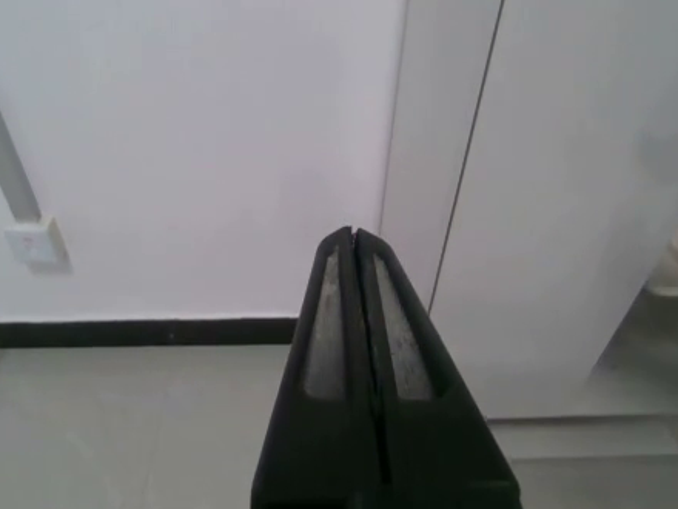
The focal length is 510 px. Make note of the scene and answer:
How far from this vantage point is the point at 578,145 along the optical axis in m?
0.507

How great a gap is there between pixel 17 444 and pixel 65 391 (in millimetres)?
121

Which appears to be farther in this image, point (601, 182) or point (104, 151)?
point (104, 151)

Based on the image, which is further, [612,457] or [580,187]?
[612,457]

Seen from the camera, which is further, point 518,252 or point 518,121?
point 518,252

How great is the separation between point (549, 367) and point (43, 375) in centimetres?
91.9

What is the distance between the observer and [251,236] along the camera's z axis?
88.7 cm

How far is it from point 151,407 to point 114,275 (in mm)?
261

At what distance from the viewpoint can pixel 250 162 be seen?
80.0 centimetres

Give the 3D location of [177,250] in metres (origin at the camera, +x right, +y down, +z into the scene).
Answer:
(-0.292, -0.007, 0.889)

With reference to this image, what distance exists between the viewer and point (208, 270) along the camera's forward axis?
3.027 feet

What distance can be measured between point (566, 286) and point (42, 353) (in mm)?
972

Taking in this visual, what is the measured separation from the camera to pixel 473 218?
544 millimetres

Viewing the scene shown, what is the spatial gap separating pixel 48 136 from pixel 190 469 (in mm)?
596

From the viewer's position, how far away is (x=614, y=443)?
38.55 inches

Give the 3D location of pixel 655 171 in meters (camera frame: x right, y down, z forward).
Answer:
(0.331, -0.086, 0.540)

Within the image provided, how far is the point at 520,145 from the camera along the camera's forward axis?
1.631ft

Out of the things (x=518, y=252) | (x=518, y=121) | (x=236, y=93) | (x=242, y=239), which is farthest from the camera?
(x=242, y=239)

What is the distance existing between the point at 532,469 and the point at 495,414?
7.86 inches

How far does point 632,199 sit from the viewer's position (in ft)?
1.836

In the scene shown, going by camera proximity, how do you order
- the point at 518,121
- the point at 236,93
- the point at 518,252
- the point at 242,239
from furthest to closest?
the point at 242,239 > the point at 236,93 > the point at 518,252 > the point at 518,121

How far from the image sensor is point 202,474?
84.5 centimetres

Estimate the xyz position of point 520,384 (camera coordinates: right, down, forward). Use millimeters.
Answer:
(273, 198, 769)
